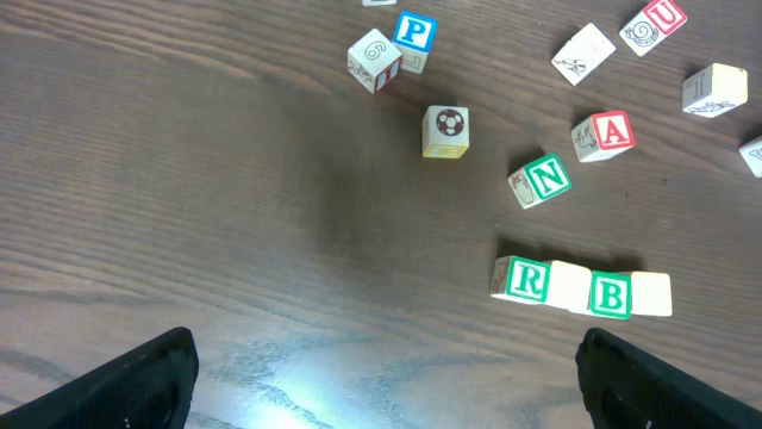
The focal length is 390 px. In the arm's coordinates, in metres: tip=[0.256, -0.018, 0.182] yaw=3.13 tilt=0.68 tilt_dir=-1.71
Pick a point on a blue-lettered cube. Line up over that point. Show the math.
Blue-lettered cube: pixel (417, 25)
Spot straight below the gripper: (354, 316)
Gap right in the image: about 0.042 m
Gap up in the image: about 0.218 m
Image right, in the arm's axes = (cos(yaw), sin(yaw)) = (cos(3.13), sin(3.13)) = (-1.000, 0.012)
Image up, in the arm's axes = (-sin(yaw), cos(yaw)) = (-0.012, -1.000)
Move = gap right * image right + gap up * image up = 0.042 * (-1.000, 0.012) + 0.218 * (-0.012, -1.000) = (-0.045, -0.217) m
New position = tip + move = (0.256, -0.018) + (-0.045, -0.217) = (0.211, -0.235) m
Length of the move = sqrt((-0.045)^2 + (-0.217)^2) = 0.222 m
Already lined up (within 0.02 m)? 0.222 >= 0.02, so no
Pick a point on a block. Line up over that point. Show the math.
Block: pixel (586, 51)
Spot straight below the gripper: (354, 316)
Gap right in the image: about 0.180 m
Gap up in the image: about 0.206 m
Image right, in the arm's axes = (cos(yaw), sin(yaw)) = (cos(3.13), sin(3.13)) = (-1.000, 0.012)
Image up, in the arm's axes = (-sin(yaw), cos(yaw)) = (-0.012, -1.000)
Move = gap right * image right + gap up * image up = 0.180 * (-1.000, 0.012) + 0.206 * (-0.012, -1.000) = (-0.182, -0.204) m
New position = tip + move = (0.256, -0.018) + (-0.182, -0.204) = (0.074, -0.222) m
Length of the move = sqrt((-0.182)^2 + (-0.204)^2) = 0.273 m
Already lined up (within 0.02 m)? 0.273 >= 0.02, so no
